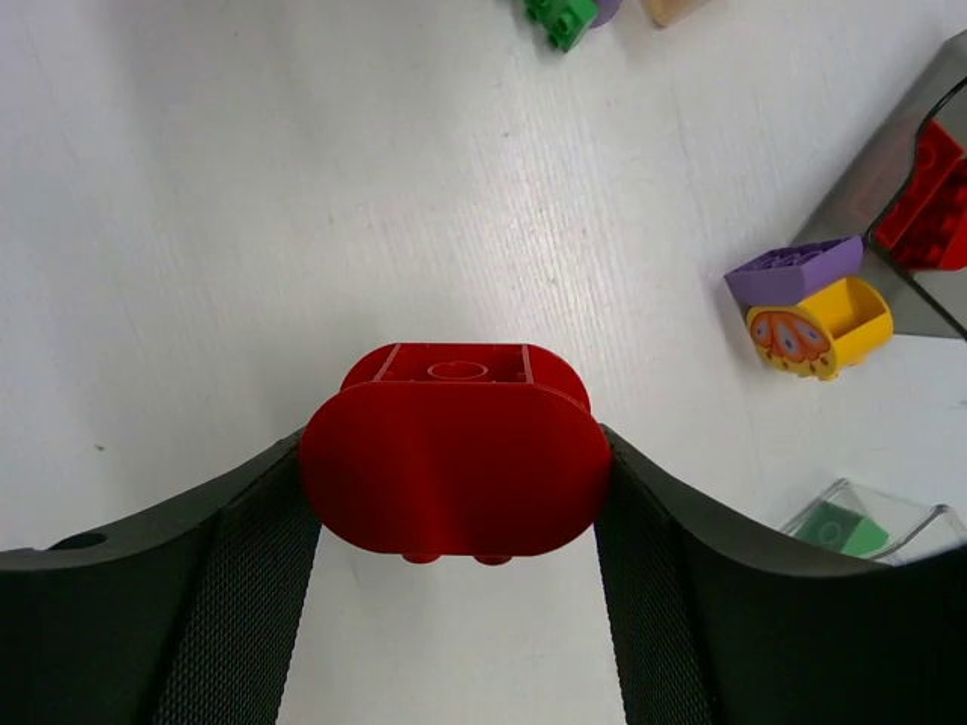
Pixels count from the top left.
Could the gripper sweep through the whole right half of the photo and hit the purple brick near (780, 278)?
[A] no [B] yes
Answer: B
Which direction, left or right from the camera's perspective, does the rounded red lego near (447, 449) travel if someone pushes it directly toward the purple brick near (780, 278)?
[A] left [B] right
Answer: B
